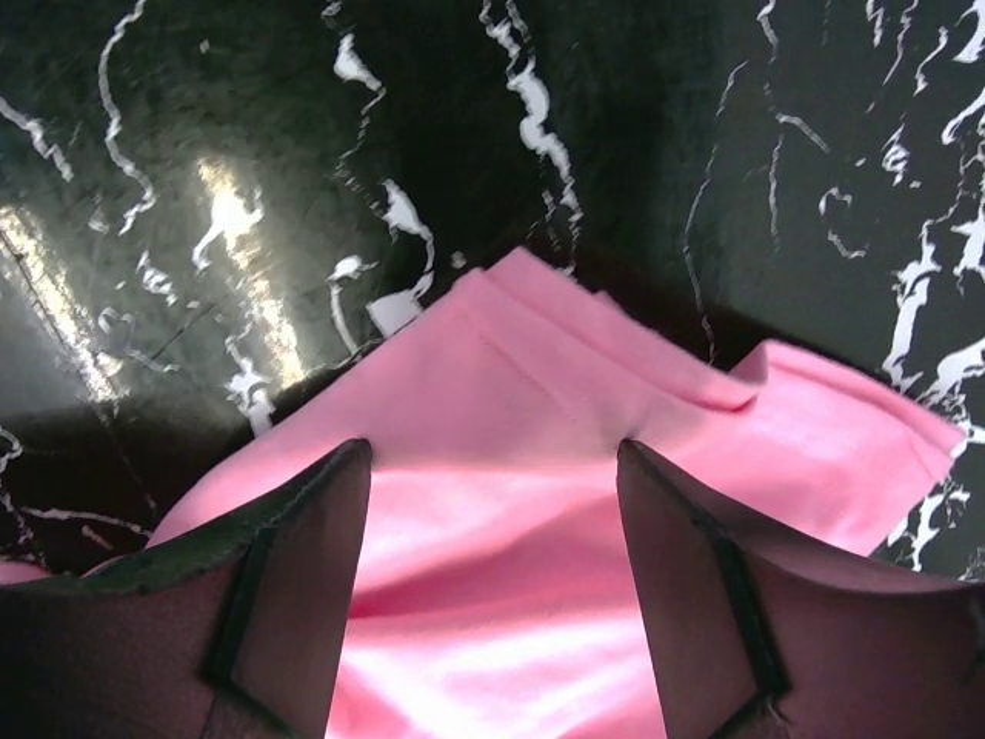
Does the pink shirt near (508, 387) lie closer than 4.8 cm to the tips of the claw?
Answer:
yes
